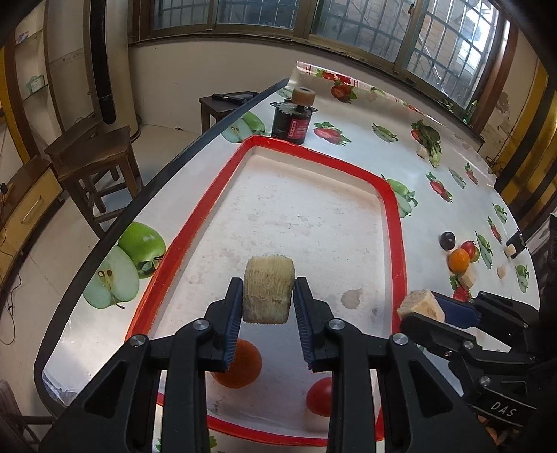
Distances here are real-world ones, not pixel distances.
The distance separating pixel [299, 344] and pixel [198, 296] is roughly 9.1 cm.
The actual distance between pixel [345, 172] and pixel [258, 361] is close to 24.6 cm.
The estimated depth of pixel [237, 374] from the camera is 10.8 cm.
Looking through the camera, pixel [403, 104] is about 41.4 cm away.
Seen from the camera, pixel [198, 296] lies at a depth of 16.4 cm.
